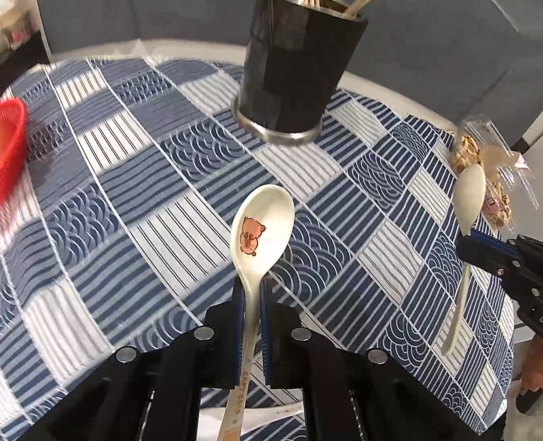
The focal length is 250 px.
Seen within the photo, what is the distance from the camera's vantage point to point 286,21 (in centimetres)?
16.9

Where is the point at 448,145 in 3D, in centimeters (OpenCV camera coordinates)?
(36.7, -15.2, 40.3)

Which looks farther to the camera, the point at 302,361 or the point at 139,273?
the point at 139,273

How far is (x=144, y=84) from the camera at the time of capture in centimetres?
27.0

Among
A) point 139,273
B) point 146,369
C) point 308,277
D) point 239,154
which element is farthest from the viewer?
point 239,154

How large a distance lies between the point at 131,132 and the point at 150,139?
2.7 centimetres

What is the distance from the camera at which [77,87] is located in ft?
0.800

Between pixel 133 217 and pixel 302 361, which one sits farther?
pixel 133 217

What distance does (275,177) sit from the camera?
25.1 cm

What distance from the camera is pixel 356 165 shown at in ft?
0.952

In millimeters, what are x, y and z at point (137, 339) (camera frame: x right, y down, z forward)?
(-101, 92, 157)

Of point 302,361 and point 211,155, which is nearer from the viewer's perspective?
point 302,361

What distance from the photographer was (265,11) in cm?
16.9

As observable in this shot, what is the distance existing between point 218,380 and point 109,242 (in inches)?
6.86

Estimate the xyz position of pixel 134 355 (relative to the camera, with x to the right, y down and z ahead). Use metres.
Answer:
(-0.041, 0.042, 0.060)

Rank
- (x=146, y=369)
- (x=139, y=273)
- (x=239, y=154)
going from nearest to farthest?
1. (x=146, y=369)
2. (x=139, y=273)
3. (x=239, y=154)

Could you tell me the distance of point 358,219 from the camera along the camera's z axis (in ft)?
0.838

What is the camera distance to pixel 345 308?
0.211 meters

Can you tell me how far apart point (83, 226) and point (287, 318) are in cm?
19.9

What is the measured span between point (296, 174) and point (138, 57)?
1.049 feet

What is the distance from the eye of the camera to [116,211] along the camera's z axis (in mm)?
194

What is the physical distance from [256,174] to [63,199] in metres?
0.200

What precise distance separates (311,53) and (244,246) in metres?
0.190
